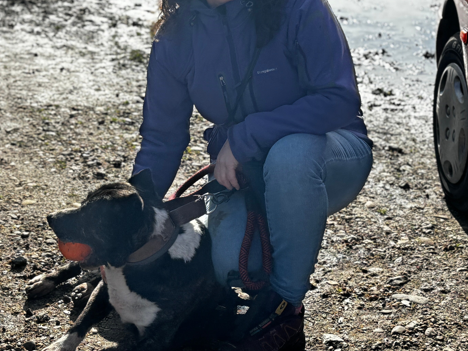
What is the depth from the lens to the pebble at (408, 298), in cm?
310.0
